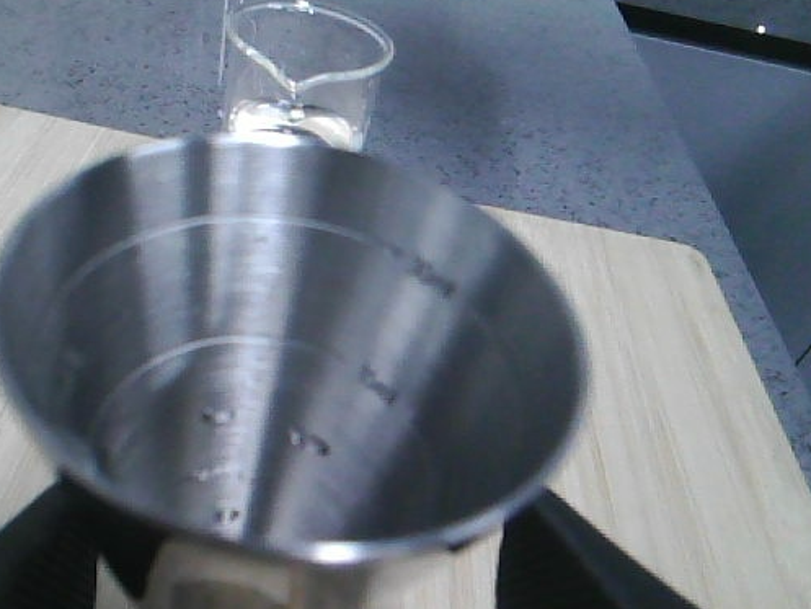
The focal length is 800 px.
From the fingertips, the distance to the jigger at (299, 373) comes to 2.5 cm.
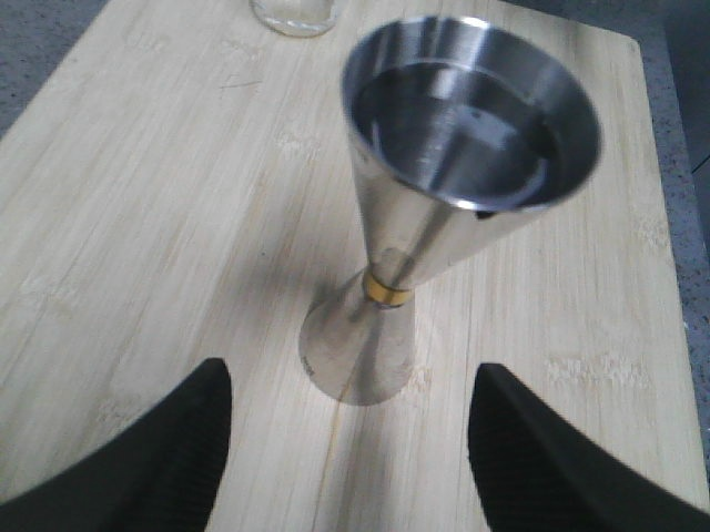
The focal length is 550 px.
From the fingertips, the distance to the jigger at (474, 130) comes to 6.3 cm.
